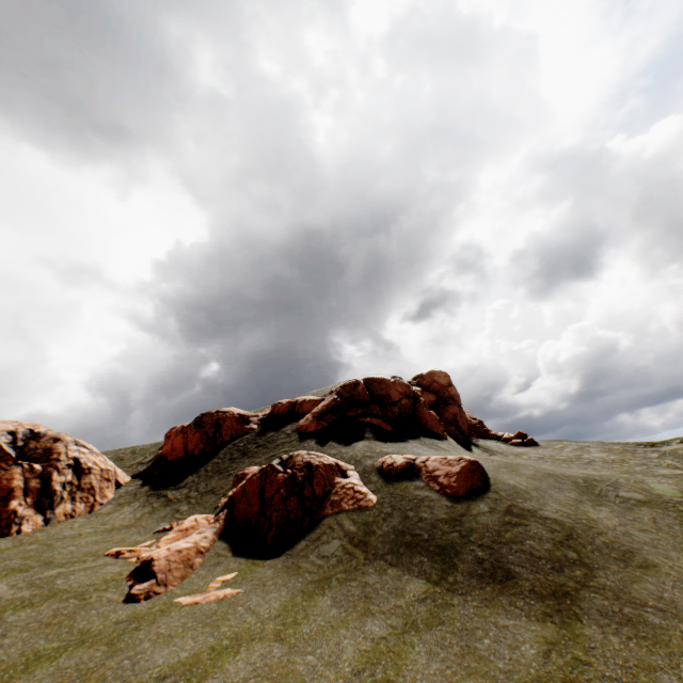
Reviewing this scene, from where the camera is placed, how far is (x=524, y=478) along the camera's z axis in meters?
15.9

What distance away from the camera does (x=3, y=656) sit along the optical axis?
8297mm

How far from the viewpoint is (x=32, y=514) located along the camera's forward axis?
56.9 ft

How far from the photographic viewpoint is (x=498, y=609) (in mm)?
9266

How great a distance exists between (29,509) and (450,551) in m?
20.5

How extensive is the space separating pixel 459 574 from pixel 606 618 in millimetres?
3627

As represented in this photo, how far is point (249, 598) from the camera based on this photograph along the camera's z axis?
10703mm

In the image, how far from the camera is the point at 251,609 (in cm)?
1014

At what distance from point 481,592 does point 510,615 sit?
925 millimetres

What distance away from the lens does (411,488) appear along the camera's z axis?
604 inches

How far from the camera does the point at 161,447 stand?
1189 inches

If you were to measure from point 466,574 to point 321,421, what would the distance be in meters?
14.6

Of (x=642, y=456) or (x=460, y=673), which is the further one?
(x=642, y=456)

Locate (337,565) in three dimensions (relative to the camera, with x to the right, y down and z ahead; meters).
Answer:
(-0.13, 7.81, 11.93)

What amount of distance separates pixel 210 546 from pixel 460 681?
10.5m

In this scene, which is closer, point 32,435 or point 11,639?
point 11,639

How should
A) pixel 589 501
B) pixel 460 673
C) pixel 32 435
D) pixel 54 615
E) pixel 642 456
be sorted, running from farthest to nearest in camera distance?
pixel 642 456 → pixel 32 435 → pixel 589 501 → pixel 54 615 → pixel 460 673

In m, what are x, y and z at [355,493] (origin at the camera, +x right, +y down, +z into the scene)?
(0.66, 6.92, 15.55)

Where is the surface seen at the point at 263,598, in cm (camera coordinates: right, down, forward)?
(-244, 799, 1063)

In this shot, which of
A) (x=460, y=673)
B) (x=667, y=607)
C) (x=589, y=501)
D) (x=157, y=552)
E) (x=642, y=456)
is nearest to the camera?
(x=460, y=673)

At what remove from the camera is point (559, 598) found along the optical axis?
9.25 meters

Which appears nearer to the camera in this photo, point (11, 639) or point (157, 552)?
point (11, 639)

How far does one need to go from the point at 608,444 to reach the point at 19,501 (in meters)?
81.3
